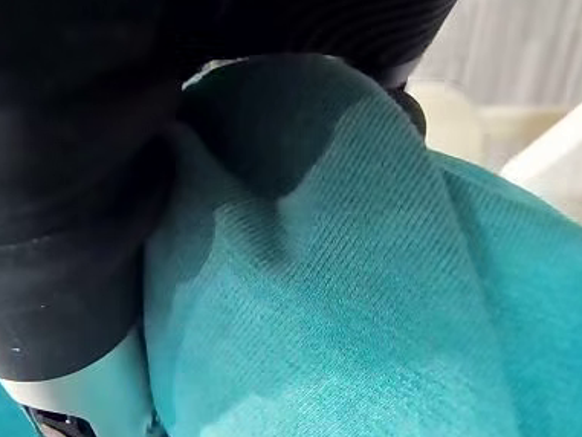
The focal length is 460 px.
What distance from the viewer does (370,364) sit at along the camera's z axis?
0.196ft

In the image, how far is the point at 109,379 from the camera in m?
0.067

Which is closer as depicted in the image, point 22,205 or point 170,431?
point 22,205

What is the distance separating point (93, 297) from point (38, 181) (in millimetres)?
19

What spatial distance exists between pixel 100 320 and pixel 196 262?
1.6cm

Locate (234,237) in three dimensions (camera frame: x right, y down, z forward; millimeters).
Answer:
(-8, 3, 61)

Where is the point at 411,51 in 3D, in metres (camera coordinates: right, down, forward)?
(0.020, -0.028, 0.082)

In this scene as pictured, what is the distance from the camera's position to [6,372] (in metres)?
0.062

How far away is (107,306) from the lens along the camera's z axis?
0.062 meters

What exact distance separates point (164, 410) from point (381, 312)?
1.65 inches

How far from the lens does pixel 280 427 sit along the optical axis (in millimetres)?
64

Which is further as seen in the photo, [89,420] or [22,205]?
[89,420]

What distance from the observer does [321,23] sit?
2.90 inches

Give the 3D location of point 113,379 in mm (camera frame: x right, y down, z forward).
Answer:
(-28, 25, 68)

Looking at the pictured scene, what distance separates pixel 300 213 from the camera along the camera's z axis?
6.2 cm

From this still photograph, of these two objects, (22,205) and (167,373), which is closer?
(22,205)

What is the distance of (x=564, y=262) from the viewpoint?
0.065m

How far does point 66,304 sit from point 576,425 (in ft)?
0.240

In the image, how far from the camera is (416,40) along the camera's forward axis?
0.081m
